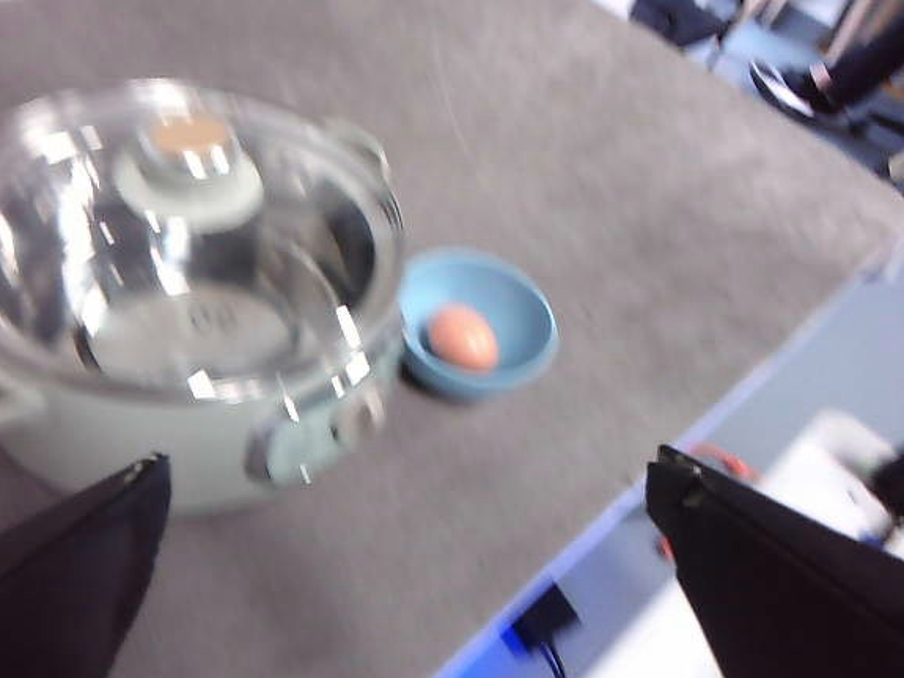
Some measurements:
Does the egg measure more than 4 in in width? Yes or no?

No

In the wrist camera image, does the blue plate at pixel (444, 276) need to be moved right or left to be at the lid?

Left

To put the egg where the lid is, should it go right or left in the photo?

Left

